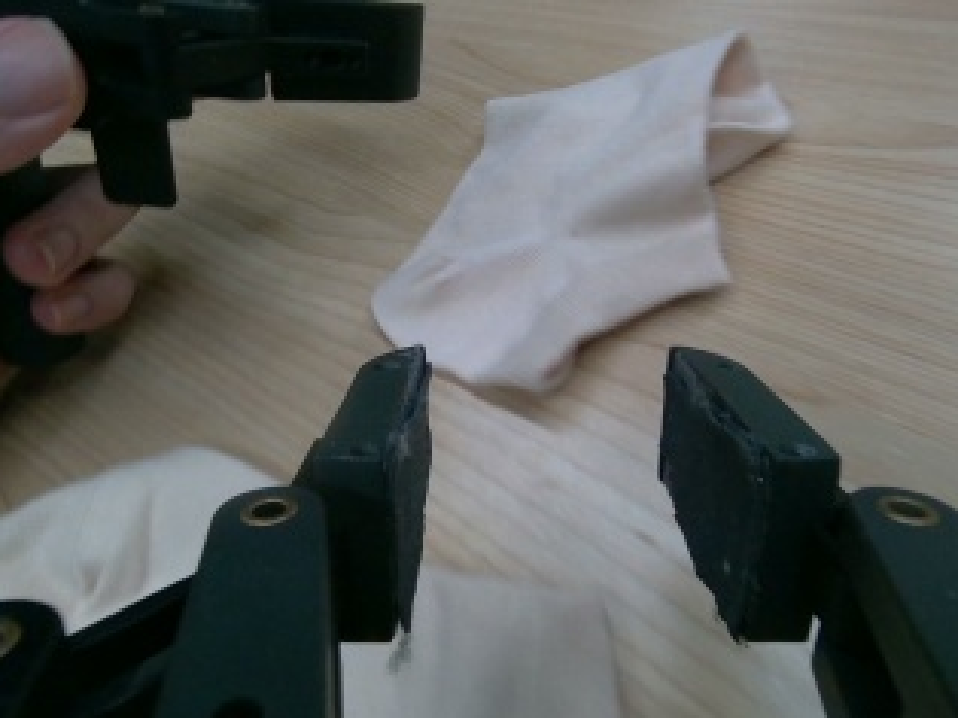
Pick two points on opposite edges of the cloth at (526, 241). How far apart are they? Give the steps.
Real size ~ 13.7 cm
Endpoints: (383, 329), (772, 91)
Apparent size = sqrt((772 - 383)**2 + (329 - 91)**2) = 456 px
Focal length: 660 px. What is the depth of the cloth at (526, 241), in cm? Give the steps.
Distance = focal length * real size / apparent size = 660 * 13.7 / 456 = 19.8 cm
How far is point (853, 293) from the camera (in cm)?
15.9
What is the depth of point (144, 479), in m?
0.17
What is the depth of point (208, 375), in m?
0.20
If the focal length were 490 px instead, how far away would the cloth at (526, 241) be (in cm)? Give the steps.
Distance = focal length * real size / apparent size = 490 * 13.7 / 456 = 14.7 cm
